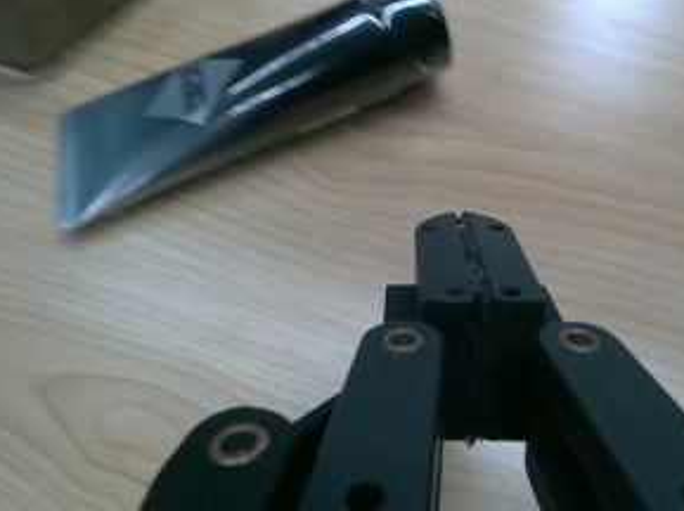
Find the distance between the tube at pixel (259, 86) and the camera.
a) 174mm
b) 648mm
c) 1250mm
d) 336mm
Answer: a
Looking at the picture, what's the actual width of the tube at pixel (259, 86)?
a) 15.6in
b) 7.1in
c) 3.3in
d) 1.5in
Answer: d
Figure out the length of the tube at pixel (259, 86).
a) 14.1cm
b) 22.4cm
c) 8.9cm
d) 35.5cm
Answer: a
